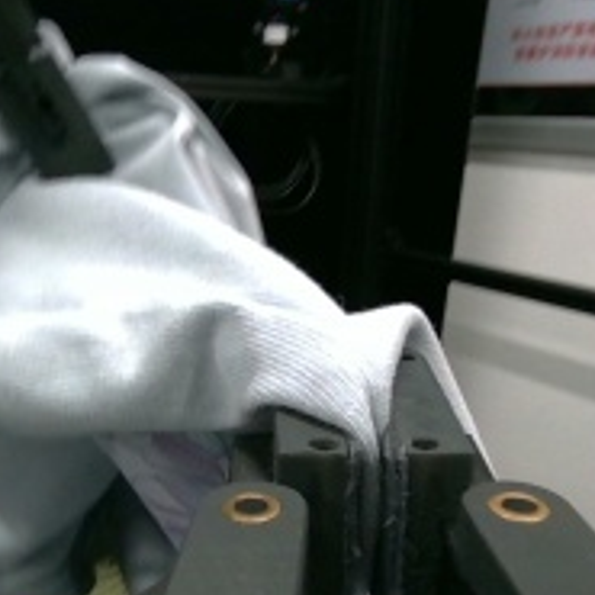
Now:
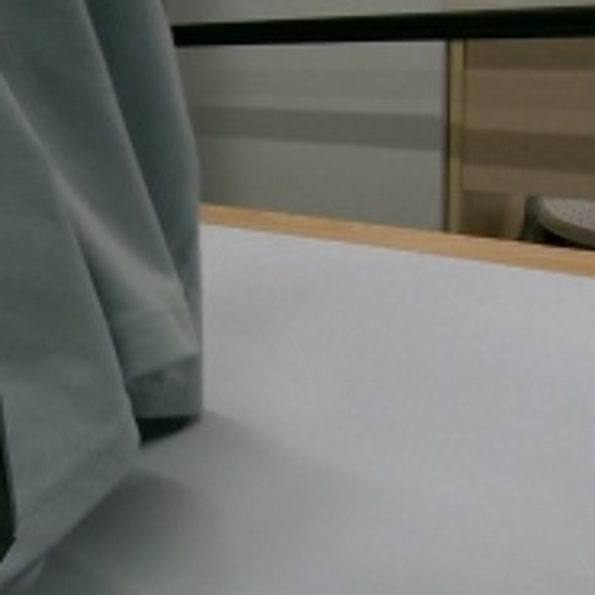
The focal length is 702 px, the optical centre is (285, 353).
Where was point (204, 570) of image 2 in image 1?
out of view
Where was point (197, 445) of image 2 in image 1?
out of view
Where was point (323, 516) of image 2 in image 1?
out of view
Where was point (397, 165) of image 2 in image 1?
out of view
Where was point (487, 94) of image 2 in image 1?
out of view
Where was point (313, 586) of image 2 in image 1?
out of view
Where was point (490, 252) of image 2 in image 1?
out of view
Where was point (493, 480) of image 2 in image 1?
out of view
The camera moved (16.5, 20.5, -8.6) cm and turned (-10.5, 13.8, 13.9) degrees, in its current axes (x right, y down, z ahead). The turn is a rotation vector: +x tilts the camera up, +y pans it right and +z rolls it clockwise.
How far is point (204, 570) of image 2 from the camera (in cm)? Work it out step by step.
Match in image 1: out of view, so can't triangulate
Estimated depth ≈ 25.7 cm
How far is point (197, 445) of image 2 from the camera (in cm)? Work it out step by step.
Match in image 1: out of view, so can't triangulate
Estimated depth ≈ 32.6 cm
